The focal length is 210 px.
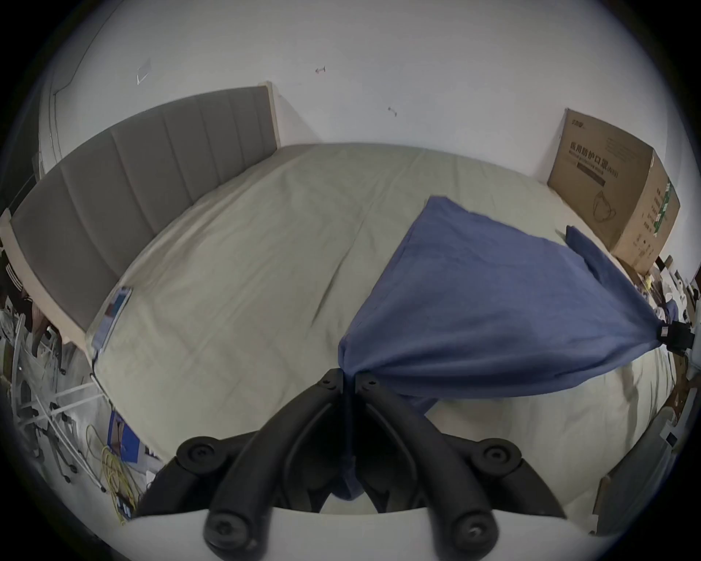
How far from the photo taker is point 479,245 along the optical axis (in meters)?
0.292

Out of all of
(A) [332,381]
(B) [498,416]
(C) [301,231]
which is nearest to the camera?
(A) [332,381]

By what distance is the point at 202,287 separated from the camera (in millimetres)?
264

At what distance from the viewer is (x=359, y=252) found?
301mm

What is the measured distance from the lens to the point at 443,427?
0.474 ft

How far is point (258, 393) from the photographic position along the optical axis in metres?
0.170

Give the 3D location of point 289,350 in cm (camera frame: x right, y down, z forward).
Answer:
(-6.4, 7.2, 20.3)

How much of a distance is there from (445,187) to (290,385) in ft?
1.810

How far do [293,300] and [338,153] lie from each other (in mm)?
686

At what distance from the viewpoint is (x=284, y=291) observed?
25.7cm

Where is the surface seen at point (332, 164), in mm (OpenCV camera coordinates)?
(-58, -377, 599)

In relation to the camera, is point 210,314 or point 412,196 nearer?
point 210,314

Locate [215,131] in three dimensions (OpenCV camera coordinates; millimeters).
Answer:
(-460, -512, 485)

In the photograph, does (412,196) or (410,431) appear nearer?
(410,431)

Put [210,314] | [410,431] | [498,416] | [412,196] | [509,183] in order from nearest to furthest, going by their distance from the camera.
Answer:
1. [410,431]
2. [498,416]
3. [210,314]
4. [412,196]
5. [509,183]

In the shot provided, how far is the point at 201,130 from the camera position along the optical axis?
42.7cm

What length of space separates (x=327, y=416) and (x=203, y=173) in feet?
2.481

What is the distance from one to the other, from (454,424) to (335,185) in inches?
20.02

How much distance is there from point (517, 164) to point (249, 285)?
1279 millimetres

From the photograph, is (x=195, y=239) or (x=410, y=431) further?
(x=195, y=239)

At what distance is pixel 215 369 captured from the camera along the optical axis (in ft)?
0.602

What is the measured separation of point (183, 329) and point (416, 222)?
400 millimetres

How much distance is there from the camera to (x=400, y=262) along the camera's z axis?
0.899 feet
